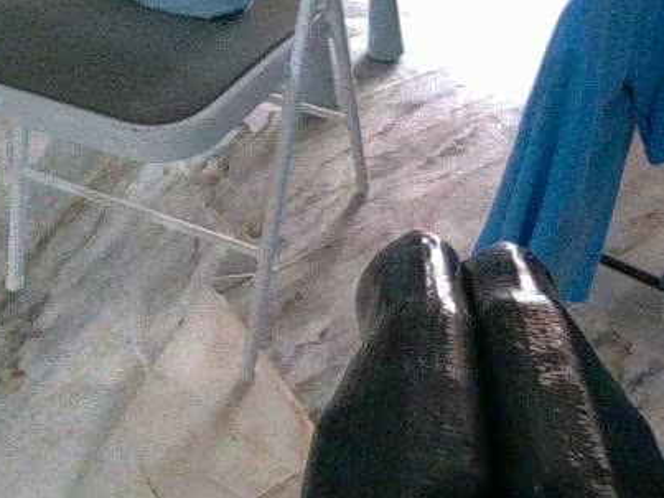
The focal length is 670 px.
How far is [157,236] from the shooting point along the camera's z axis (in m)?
1.13

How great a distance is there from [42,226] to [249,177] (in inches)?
13.65

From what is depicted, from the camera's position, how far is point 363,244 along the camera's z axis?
3.607 ft

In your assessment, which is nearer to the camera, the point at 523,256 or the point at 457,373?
the point at 457,373

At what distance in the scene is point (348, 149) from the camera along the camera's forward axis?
125.8 centimetres

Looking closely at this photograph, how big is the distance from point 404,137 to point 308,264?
357mm

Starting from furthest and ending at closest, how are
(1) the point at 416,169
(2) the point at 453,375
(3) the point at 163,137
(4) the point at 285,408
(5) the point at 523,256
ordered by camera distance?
(1) the point at 416,169
(4) the point at 285,408
(3) the point at 163,137
(5) the point at 523,256
(2) the point at 453,375

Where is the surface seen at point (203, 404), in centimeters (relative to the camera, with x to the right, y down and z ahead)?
(-17.1, 20.9, 92.3)

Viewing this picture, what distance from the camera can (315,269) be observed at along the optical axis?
3.507ft

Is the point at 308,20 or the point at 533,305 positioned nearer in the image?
the point at 533,305

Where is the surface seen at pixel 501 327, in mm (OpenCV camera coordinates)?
(18, 8, 70)

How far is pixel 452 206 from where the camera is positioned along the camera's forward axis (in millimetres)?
1151

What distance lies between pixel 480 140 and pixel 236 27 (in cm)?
60.5

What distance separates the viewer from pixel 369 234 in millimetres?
1113

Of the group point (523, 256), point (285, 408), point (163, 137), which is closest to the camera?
point (523, 256)

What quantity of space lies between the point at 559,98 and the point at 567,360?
395 millimetres

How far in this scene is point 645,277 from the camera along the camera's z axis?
3.321 feet

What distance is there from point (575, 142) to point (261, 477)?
1.974ft

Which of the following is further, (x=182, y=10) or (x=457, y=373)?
(x=182, y=10)

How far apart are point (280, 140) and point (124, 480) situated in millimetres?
462

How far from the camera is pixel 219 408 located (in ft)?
3.01

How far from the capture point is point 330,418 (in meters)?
0.07

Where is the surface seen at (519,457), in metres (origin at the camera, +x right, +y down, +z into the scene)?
(0.017, 0.018, 0.058)
